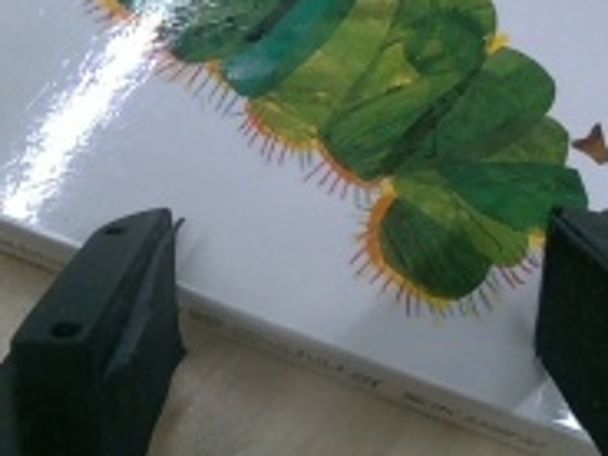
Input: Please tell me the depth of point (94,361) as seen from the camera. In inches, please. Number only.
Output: 2.6
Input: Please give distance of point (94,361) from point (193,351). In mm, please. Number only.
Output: 52
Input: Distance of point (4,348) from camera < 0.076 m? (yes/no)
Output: no
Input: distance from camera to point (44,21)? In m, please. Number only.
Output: 0.105
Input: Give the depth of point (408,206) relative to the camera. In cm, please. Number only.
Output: 10.3
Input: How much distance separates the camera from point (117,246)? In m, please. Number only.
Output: 0.084
